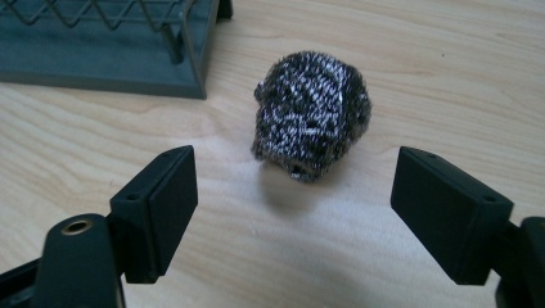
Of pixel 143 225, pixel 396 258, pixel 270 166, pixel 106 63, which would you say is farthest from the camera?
pixel 106 63

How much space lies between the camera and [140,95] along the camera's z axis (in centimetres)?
19.4

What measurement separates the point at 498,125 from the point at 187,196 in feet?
0.620

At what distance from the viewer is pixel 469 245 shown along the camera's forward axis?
6.8 cm

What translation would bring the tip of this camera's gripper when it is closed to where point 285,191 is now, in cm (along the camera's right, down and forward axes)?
(-0.1, 1.4, 4.2)

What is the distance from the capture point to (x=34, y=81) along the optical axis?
200 mm

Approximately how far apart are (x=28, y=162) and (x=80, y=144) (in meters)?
0.031

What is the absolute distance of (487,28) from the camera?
0.707 feet

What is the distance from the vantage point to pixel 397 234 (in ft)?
0.463

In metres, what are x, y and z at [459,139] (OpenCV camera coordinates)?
(0.113, -0.009, 0.167)

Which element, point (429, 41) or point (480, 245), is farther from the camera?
point (429, 41)

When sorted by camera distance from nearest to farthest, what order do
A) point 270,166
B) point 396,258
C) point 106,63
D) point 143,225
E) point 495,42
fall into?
1. point 143,225
2. point 396,258
3. point 270,166
4. point 106,63
5. point 495,42

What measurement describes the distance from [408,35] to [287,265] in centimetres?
19.4

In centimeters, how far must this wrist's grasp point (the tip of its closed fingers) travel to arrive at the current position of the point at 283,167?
4.9

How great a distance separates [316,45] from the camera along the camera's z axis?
213 mm

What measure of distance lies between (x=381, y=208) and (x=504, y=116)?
0.107 m

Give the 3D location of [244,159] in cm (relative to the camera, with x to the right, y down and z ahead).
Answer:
(-1.6, 0.4, 16.5)

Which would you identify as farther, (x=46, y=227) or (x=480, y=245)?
(x=46, y=227)

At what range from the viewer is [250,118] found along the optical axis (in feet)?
0.592

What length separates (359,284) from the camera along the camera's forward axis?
0.427 ft

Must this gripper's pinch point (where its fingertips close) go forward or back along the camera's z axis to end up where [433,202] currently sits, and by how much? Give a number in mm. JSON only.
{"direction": "back", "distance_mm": 33}

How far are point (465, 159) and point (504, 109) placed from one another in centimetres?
5.1

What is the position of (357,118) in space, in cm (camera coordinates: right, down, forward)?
(4.0, -1.6, 12.9)

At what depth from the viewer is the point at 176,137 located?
0.175 m

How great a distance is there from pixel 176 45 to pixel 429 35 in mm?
188

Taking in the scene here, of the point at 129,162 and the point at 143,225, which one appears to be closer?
the point at 143,225

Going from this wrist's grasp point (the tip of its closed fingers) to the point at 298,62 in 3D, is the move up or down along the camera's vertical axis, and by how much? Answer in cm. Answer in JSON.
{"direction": "up", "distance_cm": 5.0}
